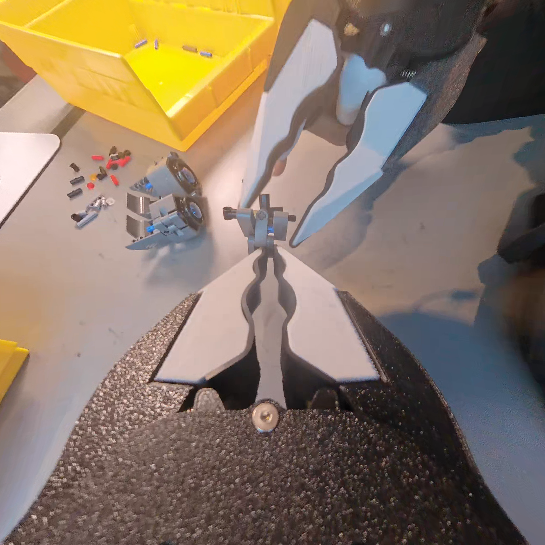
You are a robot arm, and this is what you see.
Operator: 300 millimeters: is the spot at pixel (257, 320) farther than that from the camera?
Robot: Nope
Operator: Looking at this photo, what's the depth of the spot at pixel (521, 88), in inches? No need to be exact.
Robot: 9
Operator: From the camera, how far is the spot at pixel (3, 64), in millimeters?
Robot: 1627
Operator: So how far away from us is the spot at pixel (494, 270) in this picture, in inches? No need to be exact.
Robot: 7
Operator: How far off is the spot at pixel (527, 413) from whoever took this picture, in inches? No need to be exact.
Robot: 6
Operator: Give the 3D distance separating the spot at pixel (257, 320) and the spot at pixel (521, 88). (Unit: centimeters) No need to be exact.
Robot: 34
